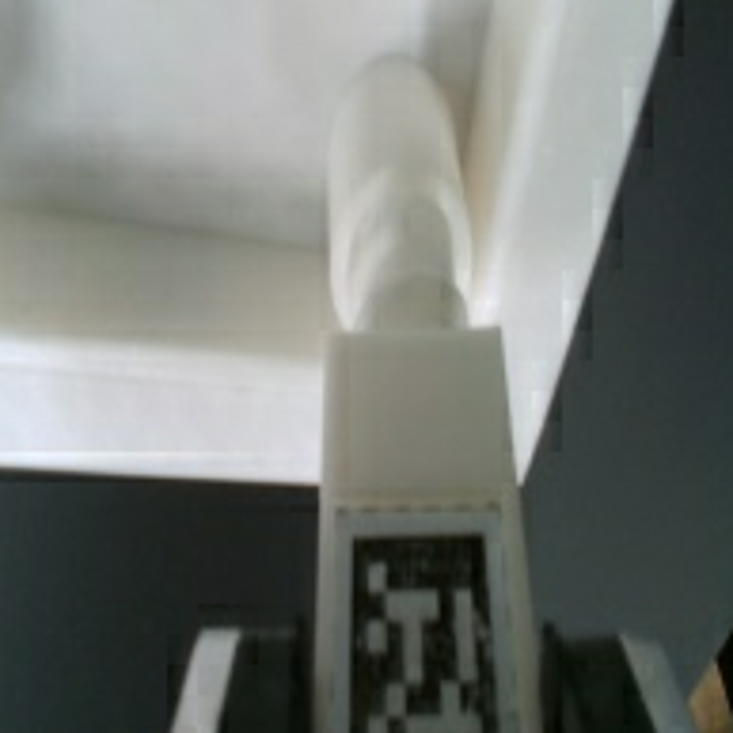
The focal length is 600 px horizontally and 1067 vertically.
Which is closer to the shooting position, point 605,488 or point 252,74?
point 252,74

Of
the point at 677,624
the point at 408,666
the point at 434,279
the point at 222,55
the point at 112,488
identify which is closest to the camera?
the point at 408,666

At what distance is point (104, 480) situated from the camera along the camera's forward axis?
200 mm

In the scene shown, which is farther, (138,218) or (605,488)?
(605,488)

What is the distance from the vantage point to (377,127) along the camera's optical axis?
135 millimetres

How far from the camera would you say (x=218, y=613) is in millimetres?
235

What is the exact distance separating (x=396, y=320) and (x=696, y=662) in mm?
261

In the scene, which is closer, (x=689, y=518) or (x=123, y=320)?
(x=123, y=320)

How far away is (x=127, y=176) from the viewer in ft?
0.500

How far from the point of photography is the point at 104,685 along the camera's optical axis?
249mm

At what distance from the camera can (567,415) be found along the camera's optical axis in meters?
0.206

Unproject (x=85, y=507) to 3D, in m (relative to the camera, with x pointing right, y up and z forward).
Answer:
(-0.093, -0.026, 0.204)

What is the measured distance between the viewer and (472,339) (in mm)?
87

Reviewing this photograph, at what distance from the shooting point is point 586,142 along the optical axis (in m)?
0.128

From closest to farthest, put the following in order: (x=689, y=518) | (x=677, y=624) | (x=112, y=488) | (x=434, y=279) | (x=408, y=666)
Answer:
(x=408, y=666)
(x=434, y=279)
(x=112, y=488)
(x=689, y=518)
(x=677, y=624)

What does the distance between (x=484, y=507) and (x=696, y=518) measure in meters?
0.197

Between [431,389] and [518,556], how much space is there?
0.017 m

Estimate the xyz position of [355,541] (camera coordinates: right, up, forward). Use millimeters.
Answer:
(-1, -13, 78)

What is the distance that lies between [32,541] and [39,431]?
0.078 meters

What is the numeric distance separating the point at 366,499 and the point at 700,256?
0.482 feet

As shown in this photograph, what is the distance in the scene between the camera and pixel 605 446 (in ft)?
0.701

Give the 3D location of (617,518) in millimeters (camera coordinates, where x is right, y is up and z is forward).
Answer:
(98, -33, 232)

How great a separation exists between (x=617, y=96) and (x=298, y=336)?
0.078m
